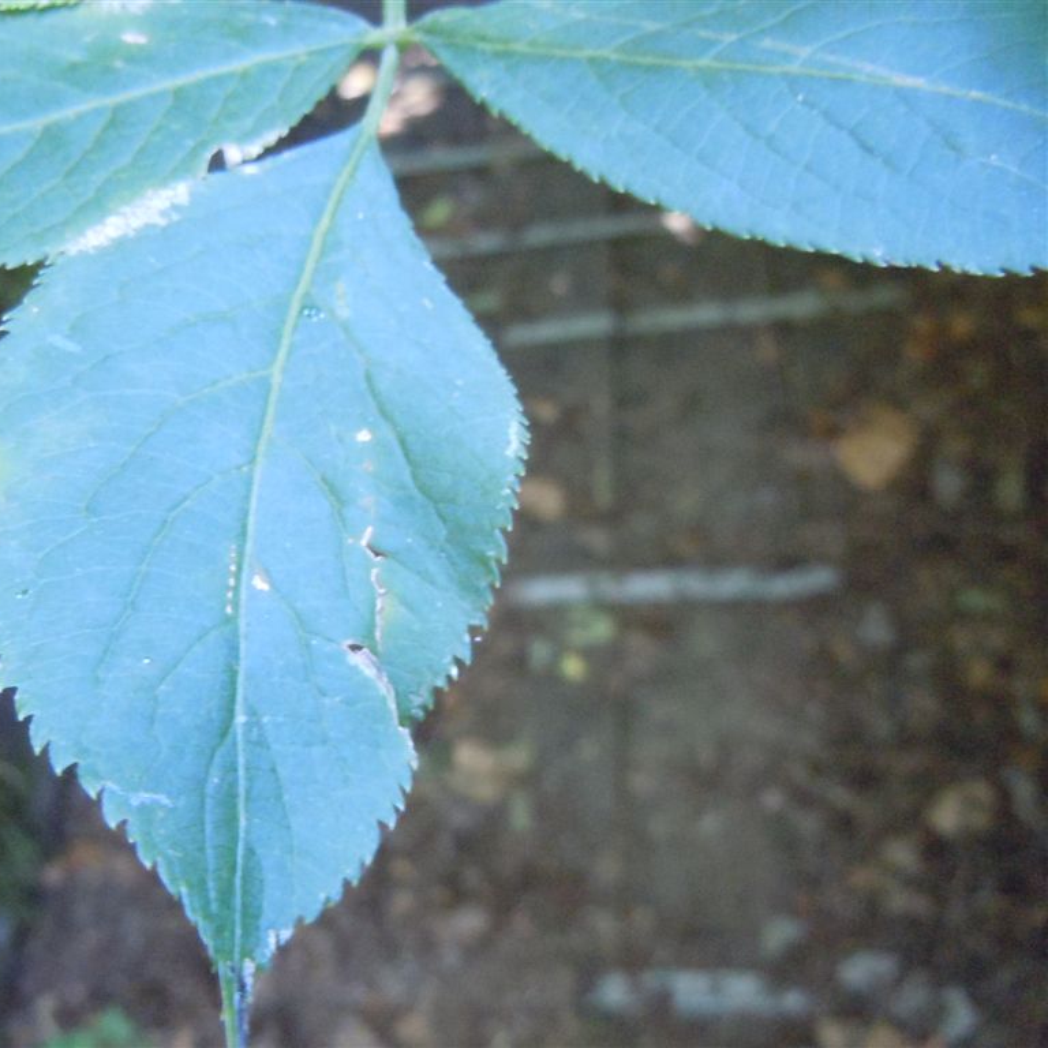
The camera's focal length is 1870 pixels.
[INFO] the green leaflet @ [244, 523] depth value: 0.21 m
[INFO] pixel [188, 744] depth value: 0.19 m
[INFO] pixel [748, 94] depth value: 0.22 m
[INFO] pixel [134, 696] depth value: 0.20 m
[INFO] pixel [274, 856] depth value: 0.19 m
